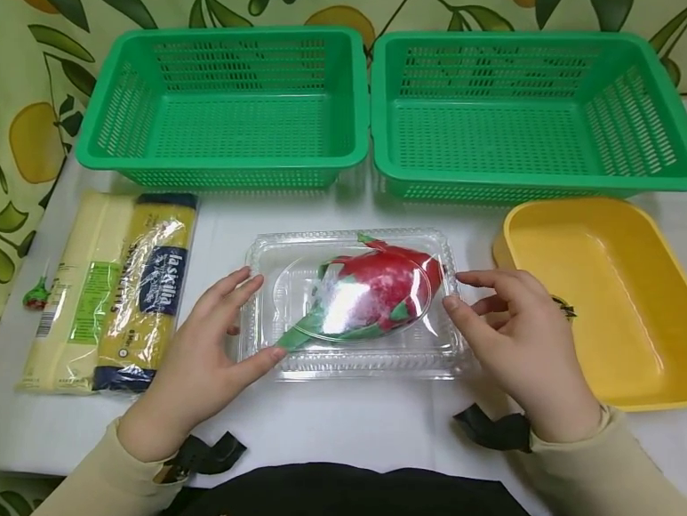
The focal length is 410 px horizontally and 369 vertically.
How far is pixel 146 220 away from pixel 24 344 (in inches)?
8.51

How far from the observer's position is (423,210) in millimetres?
574

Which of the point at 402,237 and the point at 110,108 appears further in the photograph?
the point at 110,108

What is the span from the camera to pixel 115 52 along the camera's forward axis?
518 mm

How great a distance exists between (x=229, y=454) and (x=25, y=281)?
35.3cm

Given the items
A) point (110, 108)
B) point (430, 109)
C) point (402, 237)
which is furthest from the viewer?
point (430, 109)

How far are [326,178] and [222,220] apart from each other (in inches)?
6.13

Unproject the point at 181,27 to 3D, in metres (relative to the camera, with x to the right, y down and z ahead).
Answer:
(-0.231, -0.365, 0.548)

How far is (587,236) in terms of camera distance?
0.511 metres

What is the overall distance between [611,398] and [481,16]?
1.742ft

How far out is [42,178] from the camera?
0.523 meters

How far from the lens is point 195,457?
379 millimetres

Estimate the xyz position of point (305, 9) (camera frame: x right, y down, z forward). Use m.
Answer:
(-0.051, -0.372, 0.537)

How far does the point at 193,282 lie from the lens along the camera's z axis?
1.665ft

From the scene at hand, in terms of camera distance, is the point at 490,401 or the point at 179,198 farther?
the point at 179,198

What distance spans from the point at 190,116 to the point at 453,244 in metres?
0.444

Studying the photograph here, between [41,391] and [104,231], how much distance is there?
0.217m

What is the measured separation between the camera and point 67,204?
53.9cm

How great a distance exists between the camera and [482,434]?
39.6 centimetres

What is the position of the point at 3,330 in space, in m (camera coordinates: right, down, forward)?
(-0.412, 0.098, 0.457)

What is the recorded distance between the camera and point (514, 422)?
1.325ft

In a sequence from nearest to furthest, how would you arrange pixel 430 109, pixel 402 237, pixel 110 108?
pixel 402 237
pixel 110 108
pixel 430 109
